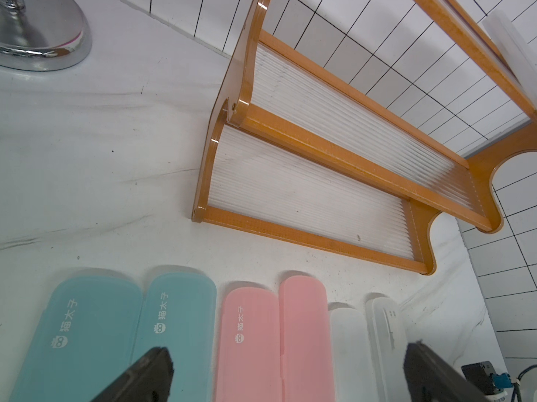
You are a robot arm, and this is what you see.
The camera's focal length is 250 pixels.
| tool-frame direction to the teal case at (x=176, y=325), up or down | down |
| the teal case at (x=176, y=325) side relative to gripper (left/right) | left |
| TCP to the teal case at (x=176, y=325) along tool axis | 120 mm |
